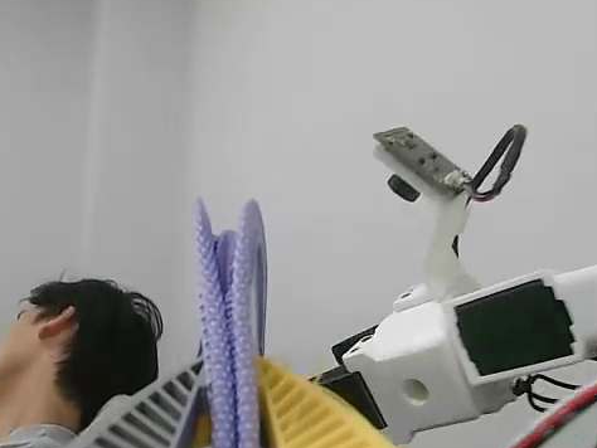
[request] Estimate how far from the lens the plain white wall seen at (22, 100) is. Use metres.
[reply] 1.770 metres from the camera.
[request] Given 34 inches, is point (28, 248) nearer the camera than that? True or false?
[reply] false
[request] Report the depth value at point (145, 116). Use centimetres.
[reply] The camera is 167.9 centimetres from point (145, 116).
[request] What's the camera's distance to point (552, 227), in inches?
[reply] Estimated at 30.5 inches.
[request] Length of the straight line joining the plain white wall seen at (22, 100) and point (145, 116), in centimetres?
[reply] 44.1 centimetres
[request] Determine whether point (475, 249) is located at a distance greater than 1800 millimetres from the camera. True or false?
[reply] false
